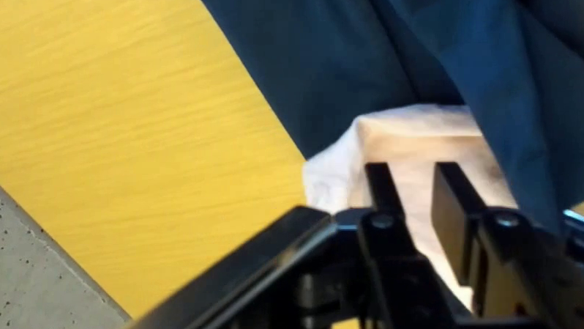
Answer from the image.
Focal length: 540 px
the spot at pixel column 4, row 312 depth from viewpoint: 380 millimeters.
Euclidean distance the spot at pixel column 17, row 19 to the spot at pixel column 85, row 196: 129 millimeters.
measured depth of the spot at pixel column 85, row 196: 365 millimeters.
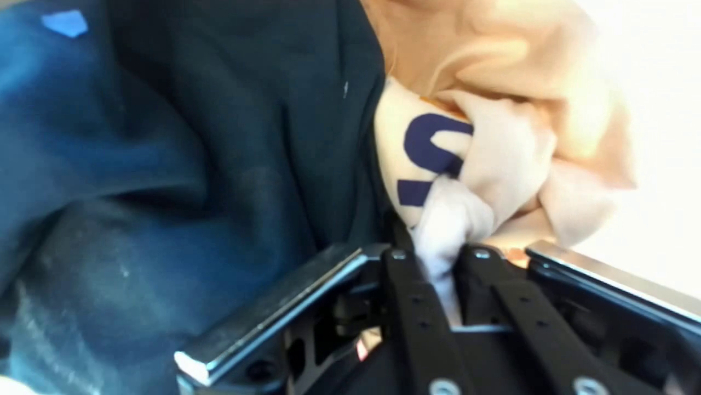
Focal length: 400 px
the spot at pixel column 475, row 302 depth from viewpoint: 114 millimeters.
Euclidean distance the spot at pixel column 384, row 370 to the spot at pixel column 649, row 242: 283 millimeters.
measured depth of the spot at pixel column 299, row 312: 103 millimeters.
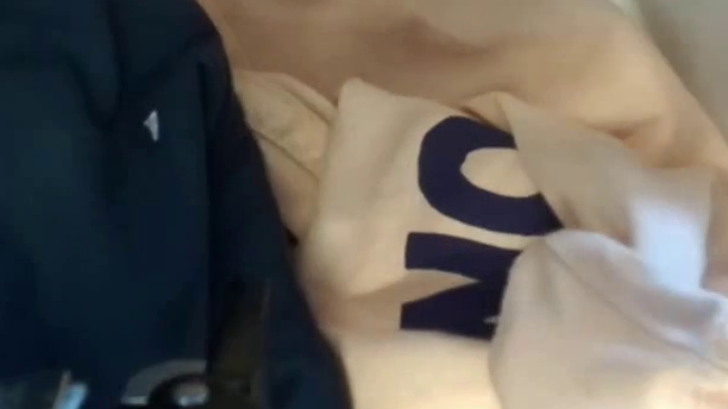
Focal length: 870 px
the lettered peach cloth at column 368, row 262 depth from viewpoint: 201 millimeters.
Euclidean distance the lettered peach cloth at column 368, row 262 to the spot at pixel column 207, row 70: 58 millimeters.
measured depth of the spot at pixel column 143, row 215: 188 millimeters.
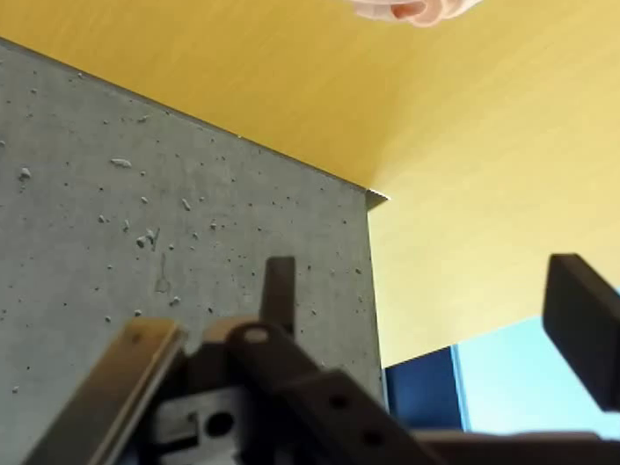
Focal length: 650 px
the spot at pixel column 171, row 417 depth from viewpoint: 108 millimeters.
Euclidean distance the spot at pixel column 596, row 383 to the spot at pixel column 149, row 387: 89 millimeters.
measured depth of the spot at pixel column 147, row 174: 522 millimeters.
